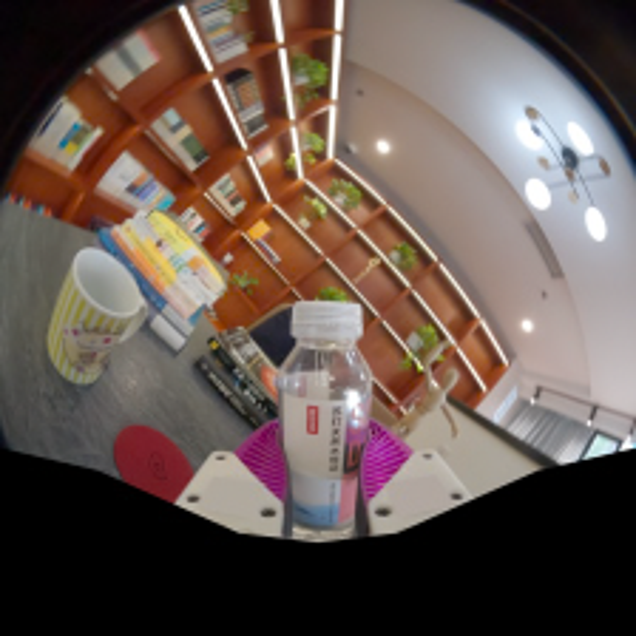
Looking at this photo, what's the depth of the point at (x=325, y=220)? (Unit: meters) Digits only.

2.52

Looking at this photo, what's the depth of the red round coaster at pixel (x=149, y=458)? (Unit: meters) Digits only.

0.15

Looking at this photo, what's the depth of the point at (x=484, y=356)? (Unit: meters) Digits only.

2.46

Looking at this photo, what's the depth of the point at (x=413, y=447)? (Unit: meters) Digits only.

1.03

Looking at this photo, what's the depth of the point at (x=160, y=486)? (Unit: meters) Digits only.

0.13

